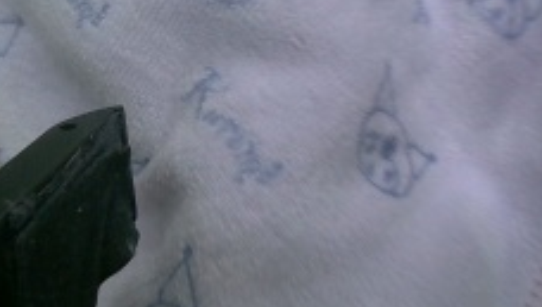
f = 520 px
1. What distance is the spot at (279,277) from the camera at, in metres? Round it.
0.11 metres.
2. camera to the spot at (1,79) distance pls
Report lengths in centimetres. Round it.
Its depth is about 14 centimetres.
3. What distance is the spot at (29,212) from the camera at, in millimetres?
It's 66 millimetres away.
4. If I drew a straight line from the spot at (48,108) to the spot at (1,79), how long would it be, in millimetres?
16 millimetres or so.
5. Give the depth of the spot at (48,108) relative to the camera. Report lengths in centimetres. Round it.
Roughly 14 centimetres from the viewpoint.
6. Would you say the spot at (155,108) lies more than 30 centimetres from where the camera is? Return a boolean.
False
